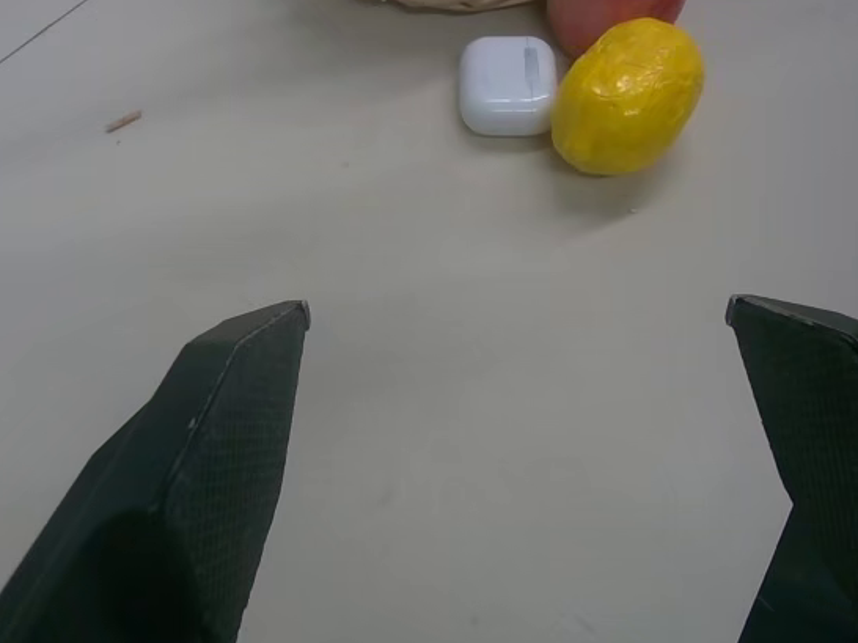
Input: how far apart the small white case seen at (506,71) and the lemon seen at (629,95)
1) 6.6 cm 2) 9.6 cm
Output: 1) 6.6 cm
Input: 10 cm of clearance, enough for the lemon?
1) Yes 2) No
Output: 1) Yes
